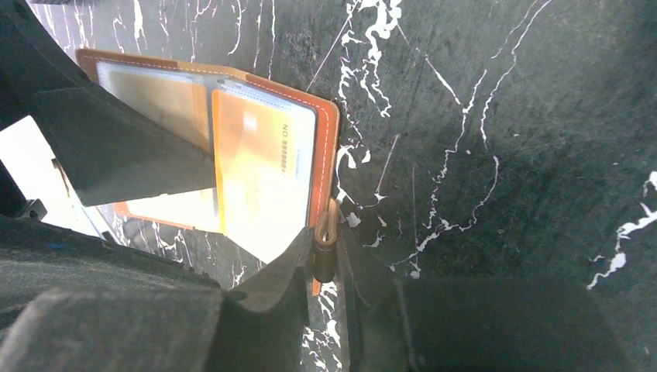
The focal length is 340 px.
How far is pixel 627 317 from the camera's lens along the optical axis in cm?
8.8

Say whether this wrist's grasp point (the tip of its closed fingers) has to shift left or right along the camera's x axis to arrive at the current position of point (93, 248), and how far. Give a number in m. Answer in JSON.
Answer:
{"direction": "left", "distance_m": 0.056}

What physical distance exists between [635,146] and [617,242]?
2.5cm

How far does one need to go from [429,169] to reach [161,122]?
0.145 meters

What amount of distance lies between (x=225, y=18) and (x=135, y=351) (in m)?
0.165

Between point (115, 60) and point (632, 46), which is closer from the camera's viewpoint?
point (632, 46)

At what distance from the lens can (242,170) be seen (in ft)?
0.547

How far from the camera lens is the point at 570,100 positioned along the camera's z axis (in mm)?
81

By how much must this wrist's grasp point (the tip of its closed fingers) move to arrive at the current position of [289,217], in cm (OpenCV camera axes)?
(-1.1, -0.5, 0.7)

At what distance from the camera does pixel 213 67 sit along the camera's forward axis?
0.168 m

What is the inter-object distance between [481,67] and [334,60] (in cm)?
5.4

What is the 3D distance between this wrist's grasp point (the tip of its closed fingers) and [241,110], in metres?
0.063

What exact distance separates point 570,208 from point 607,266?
1.8 cm

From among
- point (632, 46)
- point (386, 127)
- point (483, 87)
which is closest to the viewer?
point (632, 46)

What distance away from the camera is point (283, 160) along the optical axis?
14.5 cm

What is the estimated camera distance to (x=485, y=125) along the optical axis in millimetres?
97

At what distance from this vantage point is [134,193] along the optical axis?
0.178m

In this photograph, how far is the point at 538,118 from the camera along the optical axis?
0.286 feet

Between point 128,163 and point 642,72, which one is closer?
point 642,72

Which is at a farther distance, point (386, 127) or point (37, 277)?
point (386, 127)

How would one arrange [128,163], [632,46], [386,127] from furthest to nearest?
[128,163] > [386,127] > [632,46]

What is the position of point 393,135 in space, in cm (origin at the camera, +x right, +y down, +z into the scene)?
(2.3, -1.9, 11.8)

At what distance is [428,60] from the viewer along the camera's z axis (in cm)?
10.2

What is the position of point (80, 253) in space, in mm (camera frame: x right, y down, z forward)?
(-65, 17, 87)

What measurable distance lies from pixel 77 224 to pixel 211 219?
2.376ft

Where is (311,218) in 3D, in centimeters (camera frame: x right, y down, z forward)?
(-0.8, 1.3, 14.9)

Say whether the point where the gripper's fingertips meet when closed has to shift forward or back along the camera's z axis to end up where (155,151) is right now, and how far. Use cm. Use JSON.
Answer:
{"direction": "forward", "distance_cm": 2.0}
